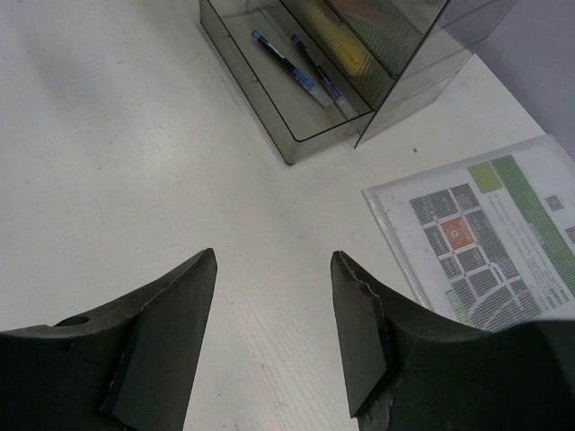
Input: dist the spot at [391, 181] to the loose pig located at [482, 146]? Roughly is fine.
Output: Not in view.
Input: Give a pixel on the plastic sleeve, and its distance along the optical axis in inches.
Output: [475, 234], 16 in
